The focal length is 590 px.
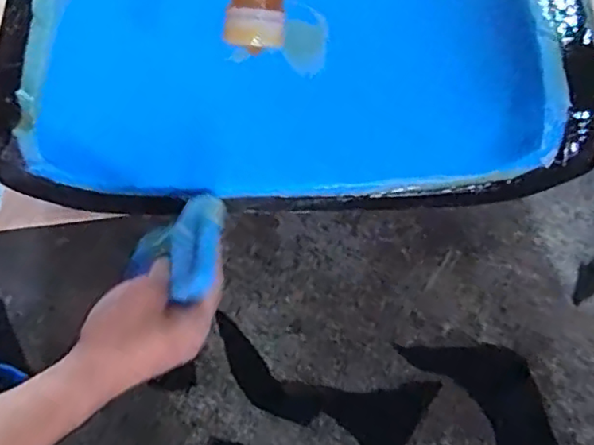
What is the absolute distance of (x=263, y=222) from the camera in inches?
51.90

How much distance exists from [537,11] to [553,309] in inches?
36.16

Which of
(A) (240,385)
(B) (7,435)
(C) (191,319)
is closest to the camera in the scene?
(B) (7,435)

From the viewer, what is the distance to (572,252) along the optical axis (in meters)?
1.29

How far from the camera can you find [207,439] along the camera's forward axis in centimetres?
110.0

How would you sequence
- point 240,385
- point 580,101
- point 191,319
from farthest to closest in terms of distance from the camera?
point 240,385, point 580,101, point 191,319

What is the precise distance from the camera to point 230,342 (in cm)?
118.2

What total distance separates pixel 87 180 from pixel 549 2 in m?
0.38

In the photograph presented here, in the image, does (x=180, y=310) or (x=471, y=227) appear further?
(x=471, y=227)

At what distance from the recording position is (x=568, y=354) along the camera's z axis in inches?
47.08

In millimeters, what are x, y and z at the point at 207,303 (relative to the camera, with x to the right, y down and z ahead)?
(-61, 53, 405)

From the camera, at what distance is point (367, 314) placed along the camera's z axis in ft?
4.01

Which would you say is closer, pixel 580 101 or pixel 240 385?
pixel 580 101

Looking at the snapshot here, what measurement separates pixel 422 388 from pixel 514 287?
28.5 centimetres

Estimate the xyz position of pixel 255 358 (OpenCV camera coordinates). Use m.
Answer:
(-0.082, 0.256, 1.170)

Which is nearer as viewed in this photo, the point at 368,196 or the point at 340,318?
the point at 368,196

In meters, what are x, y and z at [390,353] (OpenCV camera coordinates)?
(0.174, 0.244, 1.182)

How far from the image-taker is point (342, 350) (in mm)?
1182

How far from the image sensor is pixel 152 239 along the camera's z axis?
0.45 metres

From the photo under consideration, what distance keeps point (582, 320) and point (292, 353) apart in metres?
0.57

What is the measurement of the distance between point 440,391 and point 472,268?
0.866ft

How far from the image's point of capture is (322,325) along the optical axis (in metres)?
1.21

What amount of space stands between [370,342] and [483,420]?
234mm
